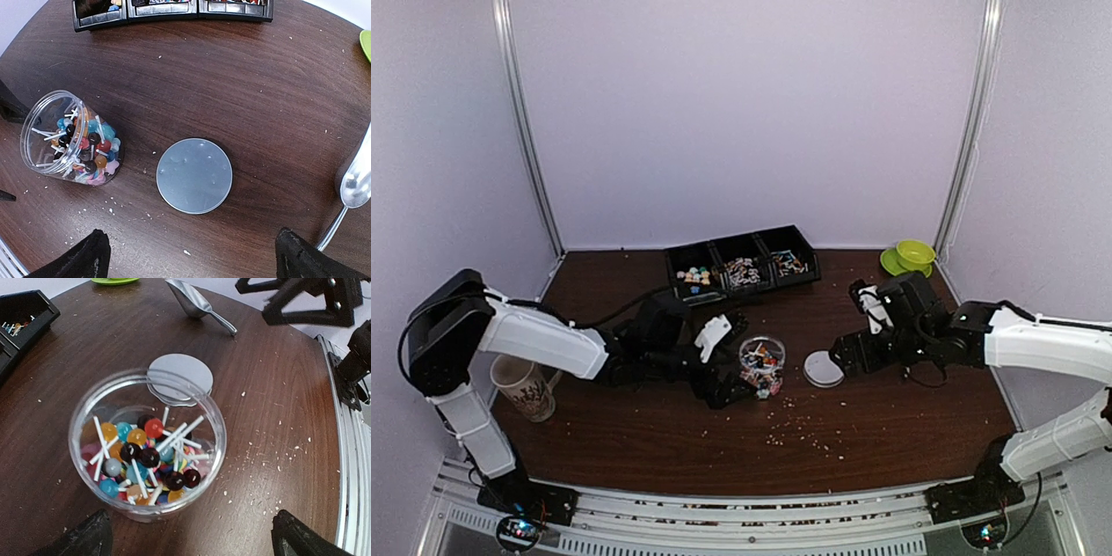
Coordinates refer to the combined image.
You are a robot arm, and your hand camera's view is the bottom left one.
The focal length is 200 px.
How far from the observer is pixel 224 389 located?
26.0 cm

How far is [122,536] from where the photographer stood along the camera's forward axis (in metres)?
0.144

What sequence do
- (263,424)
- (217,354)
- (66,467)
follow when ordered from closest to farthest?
(66,467), (263,424), (217,354)

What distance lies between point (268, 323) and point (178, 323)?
0.797 ft

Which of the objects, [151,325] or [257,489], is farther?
[151,325]

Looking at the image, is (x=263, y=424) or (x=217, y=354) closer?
(x=263, y=424)

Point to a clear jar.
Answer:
(72, 431)

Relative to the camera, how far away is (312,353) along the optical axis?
0.397m

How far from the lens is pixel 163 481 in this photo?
0.128m

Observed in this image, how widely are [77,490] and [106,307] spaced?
367mm

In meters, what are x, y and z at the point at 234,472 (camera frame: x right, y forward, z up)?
(0.046, 0.198, -0.053)

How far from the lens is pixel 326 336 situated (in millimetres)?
482

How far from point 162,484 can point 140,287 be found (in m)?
0.506

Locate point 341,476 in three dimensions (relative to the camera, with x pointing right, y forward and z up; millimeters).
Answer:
(221, 219, -78)

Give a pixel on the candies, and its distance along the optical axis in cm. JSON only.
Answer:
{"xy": [148, 451], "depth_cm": 12.1}

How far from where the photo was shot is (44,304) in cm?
23.5

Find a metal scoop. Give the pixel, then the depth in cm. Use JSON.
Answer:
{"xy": [194, 301], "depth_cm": 31.6}

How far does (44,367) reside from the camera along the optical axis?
0.741ft

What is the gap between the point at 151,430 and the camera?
0.136m

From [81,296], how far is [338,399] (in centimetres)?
63.3
